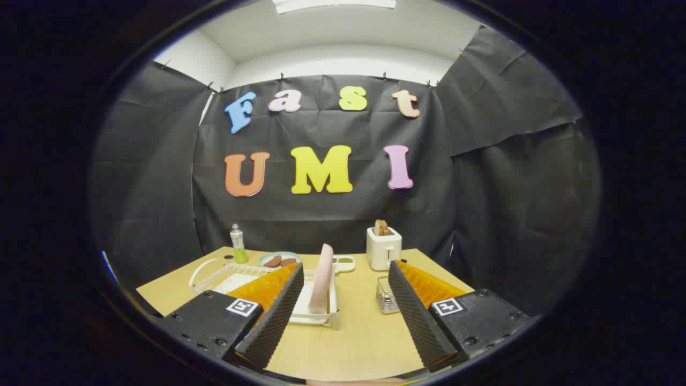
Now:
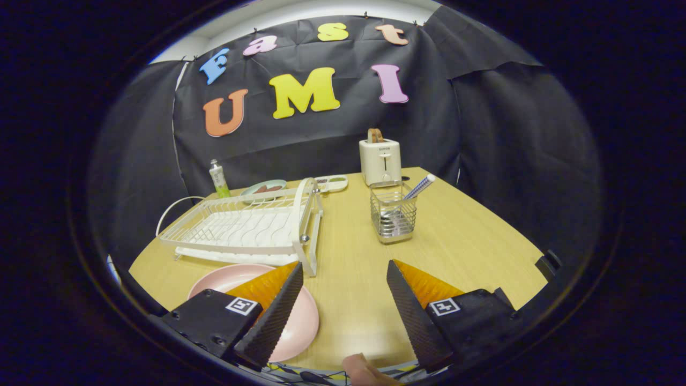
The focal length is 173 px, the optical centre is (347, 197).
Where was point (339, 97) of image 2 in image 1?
[352, 180]
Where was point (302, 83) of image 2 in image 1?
[321, 161]
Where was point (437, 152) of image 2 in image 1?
[432, 233]
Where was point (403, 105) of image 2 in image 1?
[408, 189]
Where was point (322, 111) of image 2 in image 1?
[336, 193]
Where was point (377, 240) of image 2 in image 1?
[379, 312]
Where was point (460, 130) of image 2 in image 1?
[456, 208]
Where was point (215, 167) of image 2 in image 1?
[236, 232]
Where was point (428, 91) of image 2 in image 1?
[432, 172]
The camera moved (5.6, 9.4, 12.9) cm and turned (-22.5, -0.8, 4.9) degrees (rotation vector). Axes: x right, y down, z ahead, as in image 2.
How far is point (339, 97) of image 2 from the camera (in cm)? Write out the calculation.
Match in image 1: (352, 180)
Lens distortion: too large to triangulate
Estimated depth ≈ 68.8 cm
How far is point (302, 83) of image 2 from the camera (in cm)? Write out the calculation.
Match in image 1: (321, 161)
Lens distortion: too large to triangulate
Estimated depth ≈ 64.4 cm
